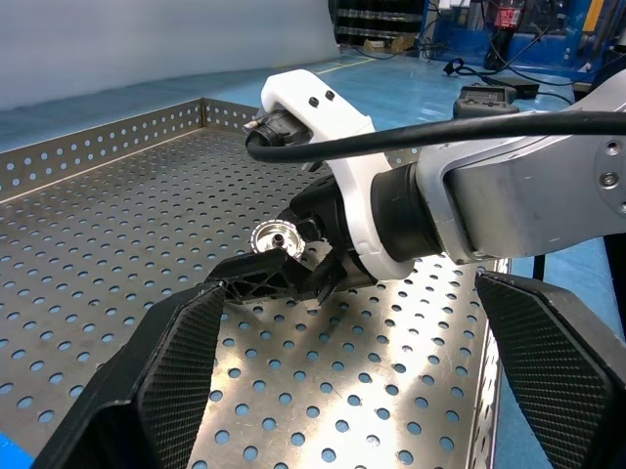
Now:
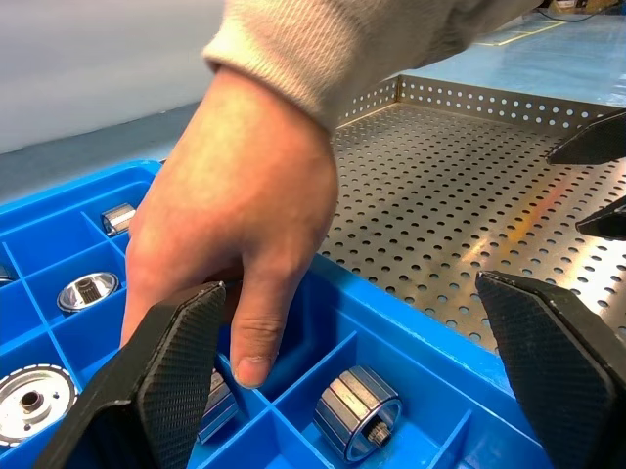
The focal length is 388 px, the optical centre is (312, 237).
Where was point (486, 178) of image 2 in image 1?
hidden
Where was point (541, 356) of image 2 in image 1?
on the gripper
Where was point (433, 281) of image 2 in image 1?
hidden
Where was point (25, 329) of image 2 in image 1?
out of view
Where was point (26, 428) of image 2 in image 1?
out of view
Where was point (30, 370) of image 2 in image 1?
out of view
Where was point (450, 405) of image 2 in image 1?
out of view
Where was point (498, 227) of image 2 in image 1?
hidden
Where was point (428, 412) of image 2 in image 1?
out of view
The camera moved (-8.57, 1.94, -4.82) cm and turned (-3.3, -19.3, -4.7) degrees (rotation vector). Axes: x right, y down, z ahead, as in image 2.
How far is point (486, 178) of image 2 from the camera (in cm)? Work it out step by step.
Match in image 1: hidden, so can't triangulate
Depth ≈ 38.6 cm
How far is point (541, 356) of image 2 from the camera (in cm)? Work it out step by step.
Match in image 1: it moves with the camera, so can't triangulate
Depth ≈ 7.6 cm
